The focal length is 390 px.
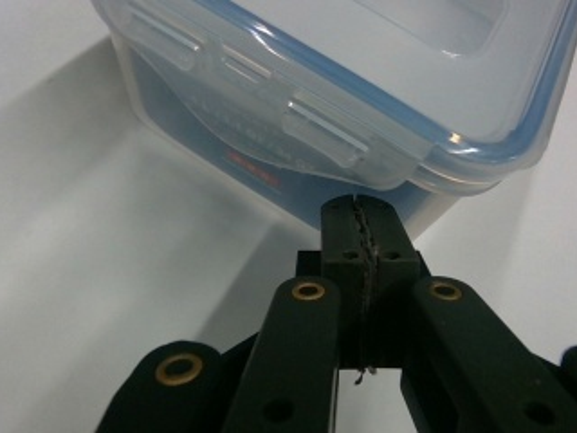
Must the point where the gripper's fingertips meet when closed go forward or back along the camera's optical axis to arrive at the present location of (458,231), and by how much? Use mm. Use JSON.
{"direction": "forward", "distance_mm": 33}

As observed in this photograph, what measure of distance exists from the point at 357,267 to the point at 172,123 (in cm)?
9.4

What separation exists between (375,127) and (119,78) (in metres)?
0.118

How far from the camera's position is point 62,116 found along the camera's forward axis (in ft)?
0.475

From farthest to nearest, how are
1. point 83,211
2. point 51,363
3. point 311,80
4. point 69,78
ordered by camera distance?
point 69,78 > point 83,211 > point 51,363 > point 311,80

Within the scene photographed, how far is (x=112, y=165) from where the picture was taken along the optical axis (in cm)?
13.8

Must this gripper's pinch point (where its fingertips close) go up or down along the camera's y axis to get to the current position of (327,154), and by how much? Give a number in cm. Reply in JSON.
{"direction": "up", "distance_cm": 2.3}

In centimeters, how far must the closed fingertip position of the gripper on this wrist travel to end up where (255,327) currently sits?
3.9

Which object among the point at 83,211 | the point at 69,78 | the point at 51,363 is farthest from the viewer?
the point at 69,78

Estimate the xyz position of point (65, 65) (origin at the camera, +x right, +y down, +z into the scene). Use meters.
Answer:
(-0.085, -0.058, 0.156)

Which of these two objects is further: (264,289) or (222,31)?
(264,289)

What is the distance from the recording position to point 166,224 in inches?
5.14

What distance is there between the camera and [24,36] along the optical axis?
0.160m

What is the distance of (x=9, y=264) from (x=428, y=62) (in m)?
0.190

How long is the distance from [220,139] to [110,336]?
6.7 cm

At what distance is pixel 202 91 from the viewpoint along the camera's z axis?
102 mm

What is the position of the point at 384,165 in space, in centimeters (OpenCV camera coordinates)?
(2.2, -1.2, 8.8)

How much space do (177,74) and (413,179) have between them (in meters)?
0.065

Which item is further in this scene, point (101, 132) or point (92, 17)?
point (92, 17)

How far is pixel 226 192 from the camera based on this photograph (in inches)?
5.50

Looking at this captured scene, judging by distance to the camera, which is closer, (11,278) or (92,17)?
(11,278)

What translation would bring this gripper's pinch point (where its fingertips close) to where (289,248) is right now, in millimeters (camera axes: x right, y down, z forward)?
(-18, 3, 20)

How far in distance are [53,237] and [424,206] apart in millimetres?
110

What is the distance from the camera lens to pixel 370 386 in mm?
113

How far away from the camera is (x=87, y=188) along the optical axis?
133 mm

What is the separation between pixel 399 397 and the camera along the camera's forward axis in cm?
11.3

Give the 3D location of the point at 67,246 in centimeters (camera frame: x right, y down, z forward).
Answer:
(-6.6, 0.9, 12.3)
